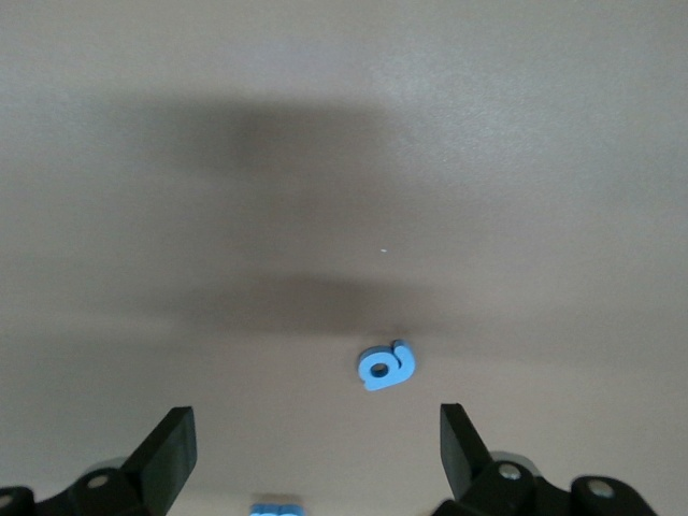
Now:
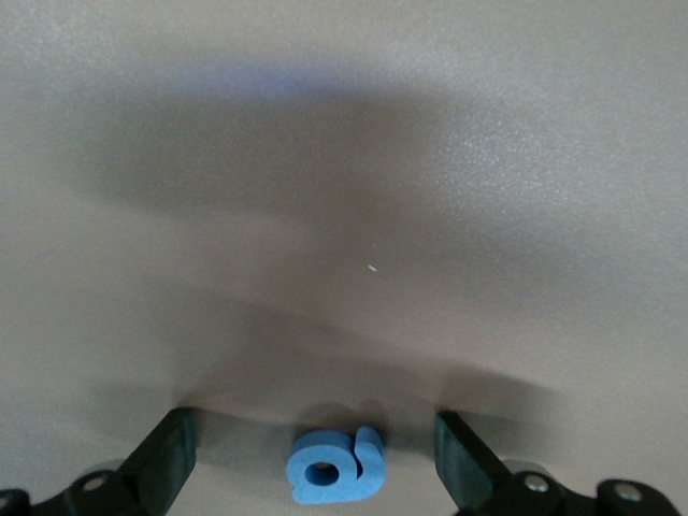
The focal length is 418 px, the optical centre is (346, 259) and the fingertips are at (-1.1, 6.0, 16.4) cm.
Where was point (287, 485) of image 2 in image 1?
[360, 380]
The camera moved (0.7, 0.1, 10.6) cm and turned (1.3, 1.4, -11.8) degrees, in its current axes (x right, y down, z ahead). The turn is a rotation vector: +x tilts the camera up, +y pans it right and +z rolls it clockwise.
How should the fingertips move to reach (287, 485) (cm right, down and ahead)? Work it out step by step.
Match in image 1: (360, 380)
Lens distortion: small
Without the rotation = (360, 380) rotated by (-1.3, -1.4, 11.8) degrees = (324, 390)
Parallax in y = 390 - 485 = -95 px
Pixels from centre = 390 - 259 = 131 px
Depth = (focal length · move down - pixels from centre · move ahead) / parallax = (418 · 0.1 - 131 · 10.6) / (-95) = (41.8 - 1388.6) / (-95) = -1346.8 / (-95) = 14.2 cm
Right of the camera = (x - centre x) · depth / focal length = (287 - 346) · 14.2 / 418 = -2.0 cm
Down from the camera = (y - centre y) · depth / focal length = (485 - 259) · 14.2 / 418 = 7.7 cm
Offset = (right, down, depth) - fingertips = (-2.0, 7.7, 14.2) - (-1.1, 6.0, 16.4) = (-0.9, 1.7, -2.2) cm
Between the fingers? maybe
